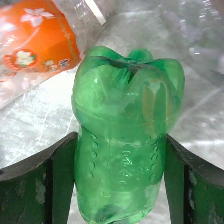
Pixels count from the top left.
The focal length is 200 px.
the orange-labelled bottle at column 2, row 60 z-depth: 10.9 centimeters
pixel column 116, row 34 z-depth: 16.1 centimeters
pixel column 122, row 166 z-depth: 11.3 centimeters
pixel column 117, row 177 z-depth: 11.4 centimeters
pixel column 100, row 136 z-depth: 11.1 centimeters
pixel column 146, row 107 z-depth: 10.3 centimeters
